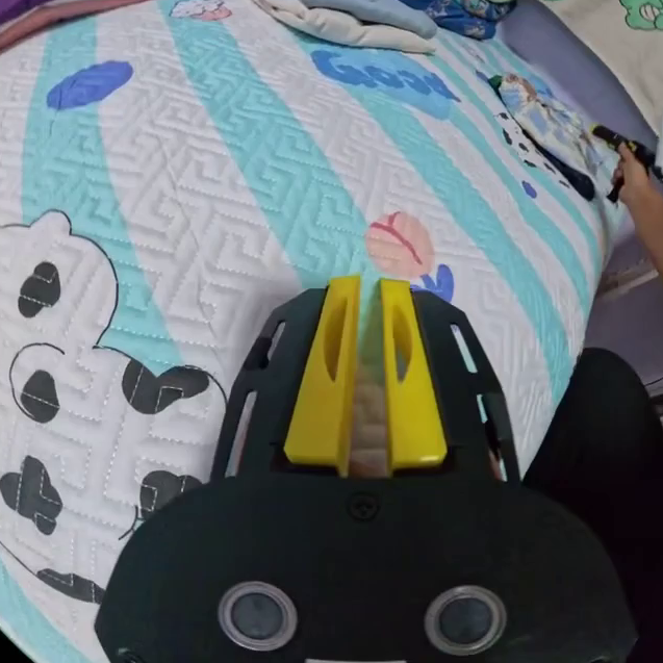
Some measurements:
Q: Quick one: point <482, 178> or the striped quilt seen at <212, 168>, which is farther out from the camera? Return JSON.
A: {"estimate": "point <482, 178>"}
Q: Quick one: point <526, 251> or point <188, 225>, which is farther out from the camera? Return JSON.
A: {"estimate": "point <526, 251>"}
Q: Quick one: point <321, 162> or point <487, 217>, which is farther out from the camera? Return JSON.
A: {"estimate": "point <487, 217>"}
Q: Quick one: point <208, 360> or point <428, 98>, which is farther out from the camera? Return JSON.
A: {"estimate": "point <428, 98>"}
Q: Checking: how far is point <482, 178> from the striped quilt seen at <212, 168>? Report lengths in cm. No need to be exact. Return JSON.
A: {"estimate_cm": 36}
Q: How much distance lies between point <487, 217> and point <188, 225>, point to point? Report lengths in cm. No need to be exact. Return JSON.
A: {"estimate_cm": 34}
